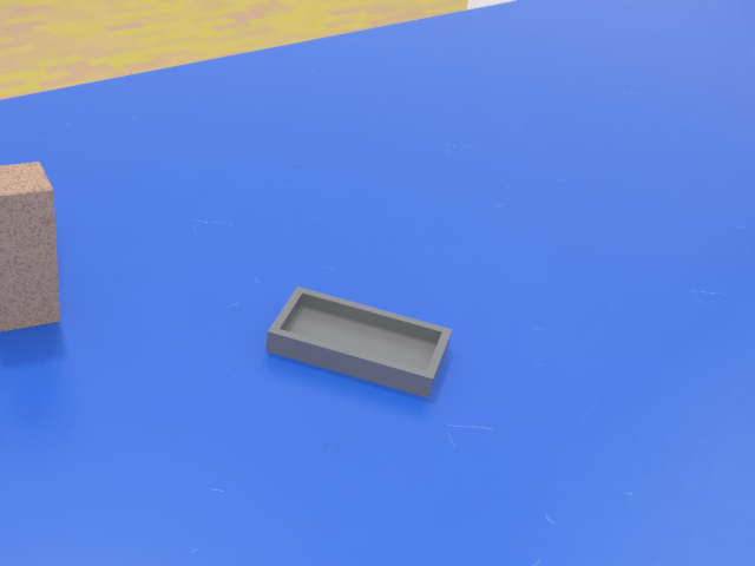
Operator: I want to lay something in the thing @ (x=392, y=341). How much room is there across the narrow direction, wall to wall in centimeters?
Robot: 3.4
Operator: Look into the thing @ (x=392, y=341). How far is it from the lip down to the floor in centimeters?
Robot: 0.8
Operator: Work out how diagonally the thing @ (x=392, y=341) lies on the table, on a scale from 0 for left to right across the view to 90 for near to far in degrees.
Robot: 16
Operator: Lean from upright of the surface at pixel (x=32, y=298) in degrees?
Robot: 0
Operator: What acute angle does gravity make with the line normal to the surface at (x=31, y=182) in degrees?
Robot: 0
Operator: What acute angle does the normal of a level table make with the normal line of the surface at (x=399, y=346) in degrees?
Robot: 0
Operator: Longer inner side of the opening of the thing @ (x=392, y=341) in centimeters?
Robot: 7.6
